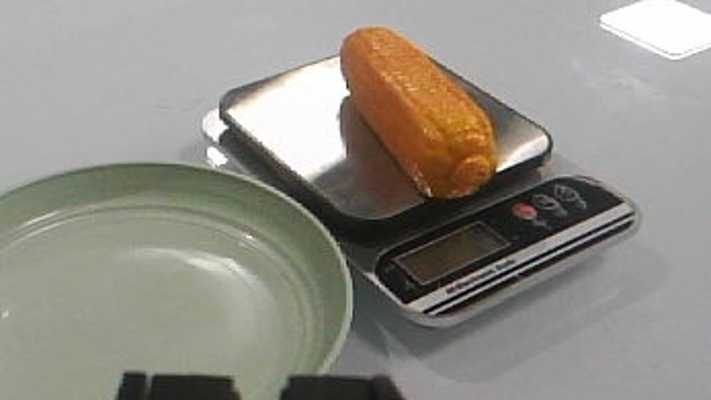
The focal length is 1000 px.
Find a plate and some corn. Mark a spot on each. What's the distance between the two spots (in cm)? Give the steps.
Plate: pixel (97, 275), depth ≈ 47.8 cm
Corn: pixel (437, 134), depth ≈ 45.7 cm
Gap in the image plane ≈ 17.1 cm
Depth gap = 47.8 − 45.7 = 2.1 cm
Distance = √(gap in the image plane² + depth gap²) = √(17.1² + 2.1²) = 17.2 cm
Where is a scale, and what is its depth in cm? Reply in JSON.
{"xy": [447, 261], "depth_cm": 46.5}
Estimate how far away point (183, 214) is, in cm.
51.2
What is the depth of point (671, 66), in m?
0.666
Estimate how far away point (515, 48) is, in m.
0.686
